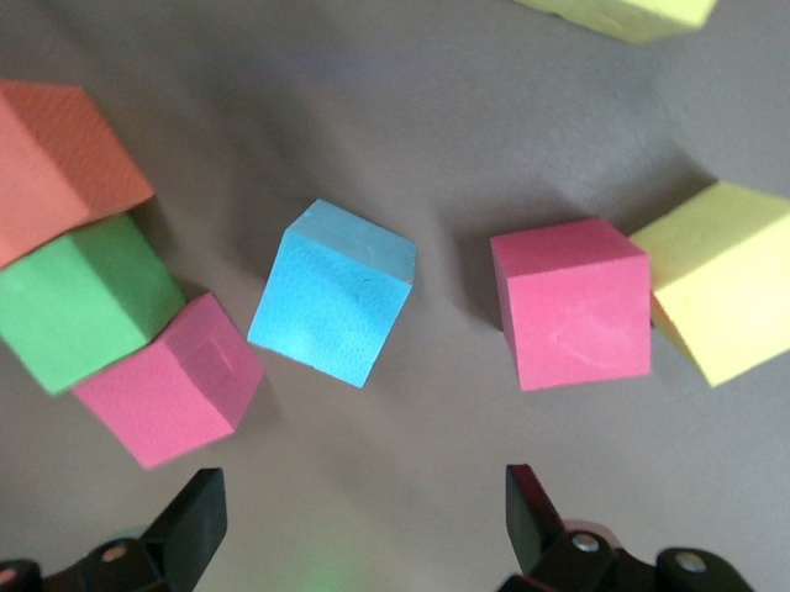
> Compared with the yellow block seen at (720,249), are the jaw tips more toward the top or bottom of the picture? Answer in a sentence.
The jaw tips are nearer the bottom of the picture than the yellow block seen at (720,249).
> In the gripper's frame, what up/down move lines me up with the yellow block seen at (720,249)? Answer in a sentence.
The up/down offset of the yellow block seen at (720,249) from the tool axis, in the end effector's frame, is 75mm up.
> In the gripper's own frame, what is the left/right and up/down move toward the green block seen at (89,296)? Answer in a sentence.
The in-plane displacement from the gripper axis to the green block seen at (89,296) amounts to 130mm left and 54mm up.
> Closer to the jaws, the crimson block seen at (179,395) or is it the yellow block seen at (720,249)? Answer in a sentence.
For the crimson block seen at (179,395) versus the yellow block seen at (720,249), the item nearer the tool tip is the crimson block.
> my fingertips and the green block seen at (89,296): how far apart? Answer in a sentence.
Right now, the green block seen at (89,296) is 154mm from the gripper tips.
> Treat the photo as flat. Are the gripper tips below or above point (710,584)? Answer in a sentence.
The gripper tips appear above point (710,584) in the photo.
